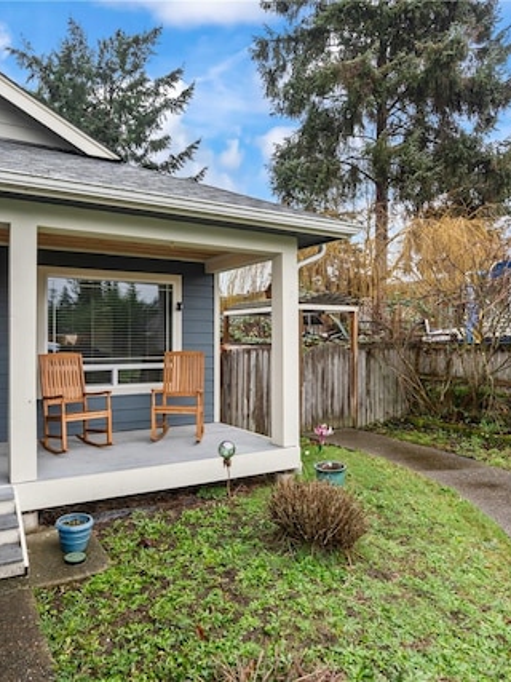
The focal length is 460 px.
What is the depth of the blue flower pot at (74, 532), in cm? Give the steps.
Edges: (74, 512), (74, 552)
True span ≈ 26.9 cm
Span in the image = 552 − 512 = 40 px
Distance = focal length × true span ÷ span in the image = 460 × 26.9 ÷ 40 = 309.4 cm
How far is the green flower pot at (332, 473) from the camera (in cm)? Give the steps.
Edges: (315, 473), (346, 473)
True span ≈ 29.2 cm
Span in the image = 346 − 315 = 31 px
Distance = focal length × true span ÷ span in the image = 460 × 29.2 ÷ 31 = 433.3 cm
